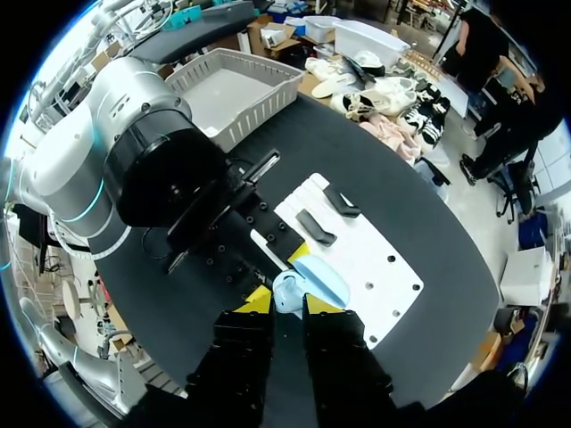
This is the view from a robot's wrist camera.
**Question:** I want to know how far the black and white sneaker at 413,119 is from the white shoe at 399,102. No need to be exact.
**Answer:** About 107 mm

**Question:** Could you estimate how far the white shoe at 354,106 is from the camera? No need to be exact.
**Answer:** About 585 mm

